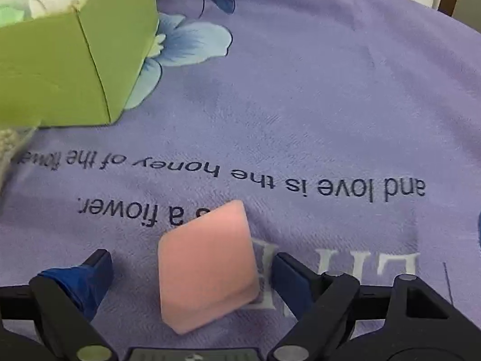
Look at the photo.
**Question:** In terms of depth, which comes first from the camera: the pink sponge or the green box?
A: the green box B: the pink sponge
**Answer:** B

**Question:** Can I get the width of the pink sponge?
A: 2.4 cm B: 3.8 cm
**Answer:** B

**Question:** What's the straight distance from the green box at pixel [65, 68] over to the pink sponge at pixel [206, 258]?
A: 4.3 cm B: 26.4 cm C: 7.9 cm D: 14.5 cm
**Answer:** D

